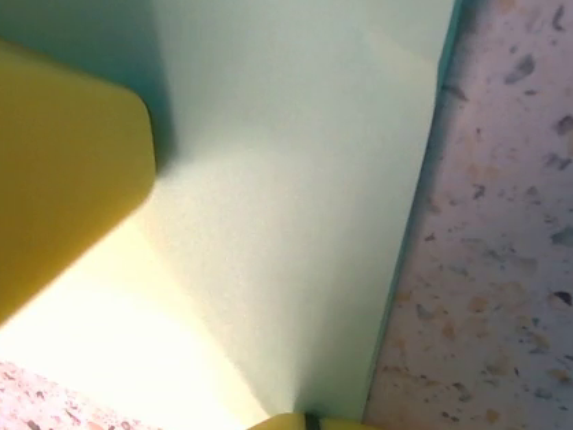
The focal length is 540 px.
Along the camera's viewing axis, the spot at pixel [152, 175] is 79 mm out.
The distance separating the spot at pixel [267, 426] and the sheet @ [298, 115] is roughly 47 mm.
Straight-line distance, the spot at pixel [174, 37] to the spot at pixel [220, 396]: 61 mm.
